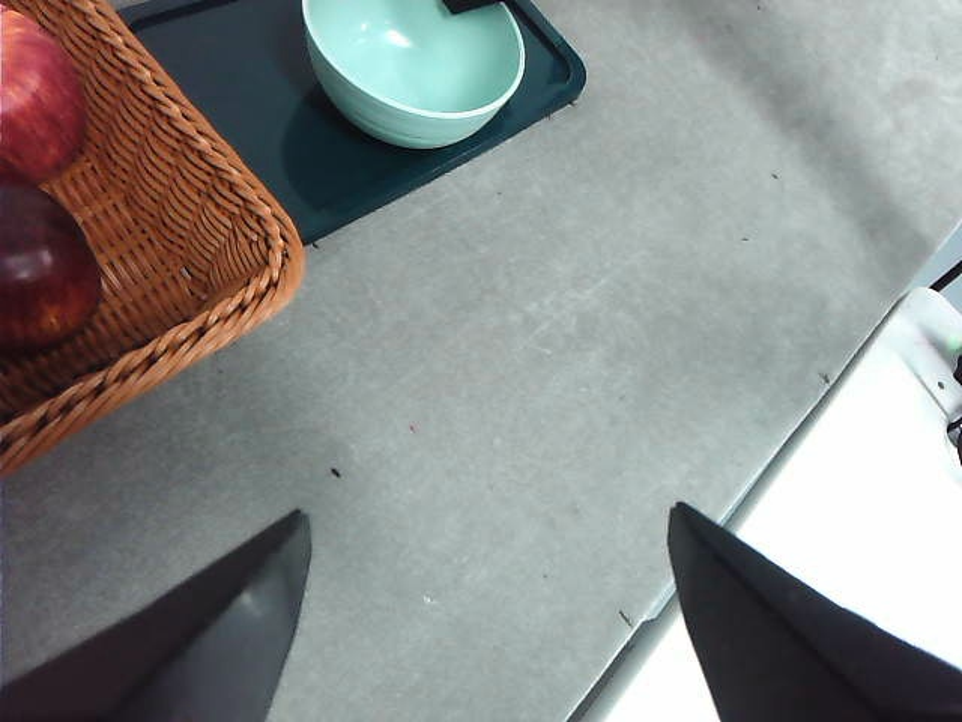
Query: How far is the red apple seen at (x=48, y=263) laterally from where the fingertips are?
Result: 16.3 cm to the left to line up with the red apple seen at (x=48, y=263).
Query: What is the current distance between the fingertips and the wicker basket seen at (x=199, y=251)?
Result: 24.6 cm from the fingertips.
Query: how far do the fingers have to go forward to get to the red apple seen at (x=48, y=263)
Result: Roughly 14.2 cm.
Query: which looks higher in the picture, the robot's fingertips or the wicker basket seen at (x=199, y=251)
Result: In the picture, the wicker basket seen at (x=199, y=251) appears higher than the robot's fingertips.
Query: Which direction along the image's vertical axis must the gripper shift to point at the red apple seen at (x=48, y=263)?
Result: Nudge it up.
